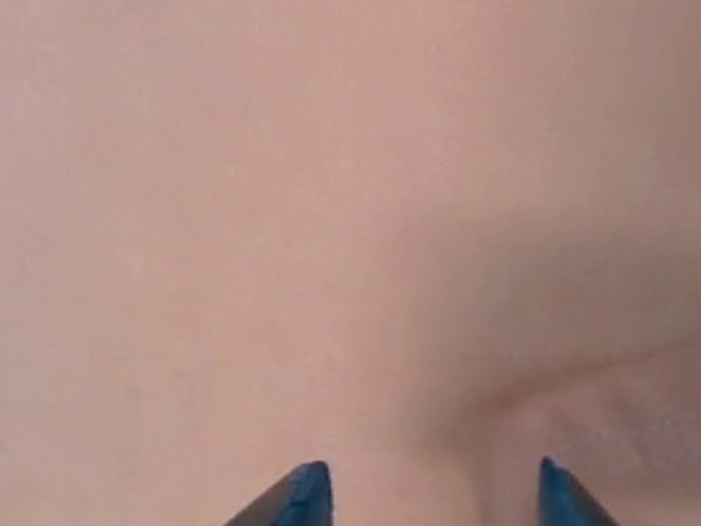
Give the depth of the surface at x=327, y=519 relative to the camera. In cm, please. Roughly is fine. 14 centimeters.
Give me the range from the camera to the surface at x=230, y=230. In cm, please. Roughly is fine. 18 centimeters.
In three-dimensional space, how far apart are the surface at x=87, y=485 and the surface at x=27, y=100, in cm? Roughly is fine. 7 centimeters.
Checking: how far is the surface at x=27, y=100 from my camera right now, in cm? Roughly is fine. 18 centimeters.
Taking depth into account, what's the distance between the surface at x=384, y=58 and the surface at x=230, y=230, in cm? Roughly is fine. 4 centimeters.
Looking at this photo, what's the depth of the surface at x=178, y=345, in cm? Roughly is fine. 19 centimeters.
Check which of the surface at x=87, y=485 and the surface at x=384, y=58 is farther from the camera. The surface at x=87, y=485.
Give an estimate of the distance between the surface at x=178, y=345 and the surface at x=136, y=365. In cm, please. Roughly is fine. 1 centimeter.
